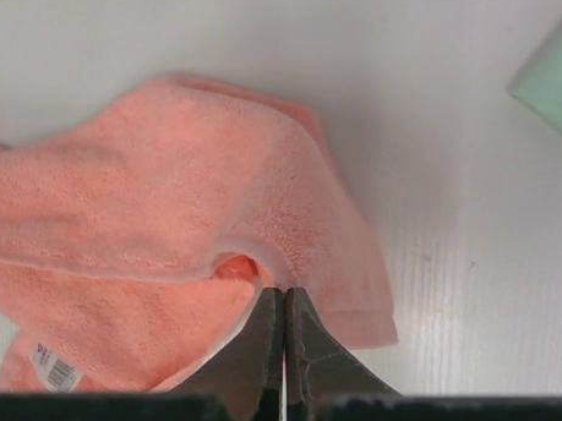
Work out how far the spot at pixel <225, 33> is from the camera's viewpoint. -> About 12.5 inches.
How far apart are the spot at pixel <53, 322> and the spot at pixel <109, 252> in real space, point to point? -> About 2.3 inches.
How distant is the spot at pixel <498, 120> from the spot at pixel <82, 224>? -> About 9.7 inches.
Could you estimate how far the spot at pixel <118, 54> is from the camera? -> About 12.9 inches.
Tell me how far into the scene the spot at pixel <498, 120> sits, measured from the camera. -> About 11.5 inches.
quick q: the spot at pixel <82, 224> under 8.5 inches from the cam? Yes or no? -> No.
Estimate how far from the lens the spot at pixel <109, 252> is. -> About 12.3 inches.
